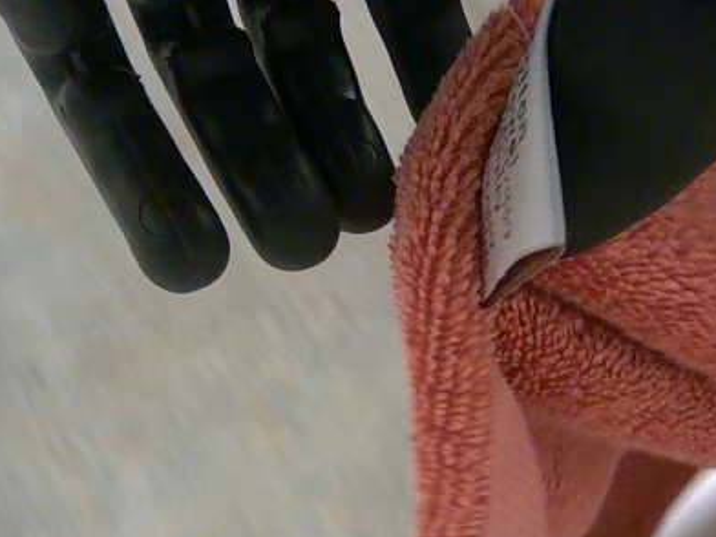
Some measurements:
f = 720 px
As the crow flies, the surface at <190, 444> to the surface at <73, 371> is 11cm.
The estimated distance from the surface at <137, 466> to the surface at <284, 347> is 15cm.
The depth of the surface at <229, 444> is 58cm.
The picture puts the surface at <55, 137> at a depth of 60cm.
